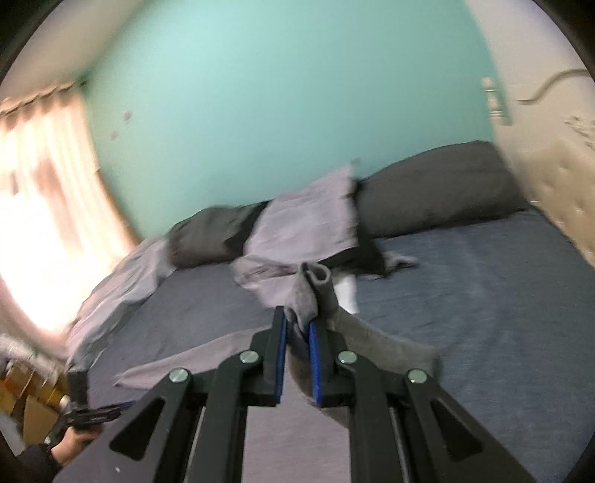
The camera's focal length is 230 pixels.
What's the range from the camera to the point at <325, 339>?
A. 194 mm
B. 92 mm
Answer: B
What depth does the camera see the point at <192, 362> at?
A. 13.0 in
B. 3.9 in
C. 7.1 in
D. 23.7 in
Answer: D
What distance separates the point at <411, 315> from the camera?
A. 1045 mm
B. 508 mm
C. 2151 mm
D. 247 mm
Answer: B
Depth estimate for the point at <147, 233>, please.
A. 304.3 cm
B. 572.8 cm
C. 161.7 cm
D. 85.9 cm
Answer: C
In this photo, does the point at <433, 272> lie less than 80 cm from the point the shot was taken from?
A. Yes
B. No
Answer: A
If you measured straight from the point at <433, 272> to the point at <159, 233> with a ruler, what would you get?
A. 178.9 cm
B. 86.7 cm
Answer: A
